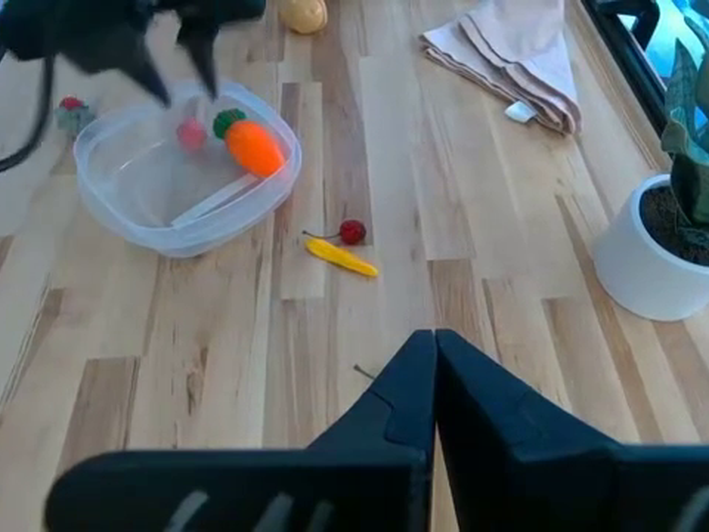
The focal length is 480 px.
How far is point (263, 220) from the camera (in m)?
0.42
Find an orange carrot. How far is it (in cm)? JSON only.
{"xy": [251, 145], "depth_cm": 41.3}
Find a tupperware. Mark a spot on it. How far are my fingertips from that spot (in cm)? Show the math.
Where the fingertips would meet: at (439, 349), depth ≈ 10.9 cm
Tupperware: at (133, 188), depth ≈ 43.0 cm
Forward = object depth - fingertip depth = 43.0 - 10.9 = 32.1 cm
Right of the fingertips ≈ -24.4 cm
Down from the fingertips ≈ -9.0 cm
Total distance = √(forward² + right² + down²) = √(32.1² + (-24.4)² + (-9.0)²) = 41.3 cm
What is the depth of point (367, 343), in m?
0.36
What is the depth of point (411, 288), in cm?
39.0
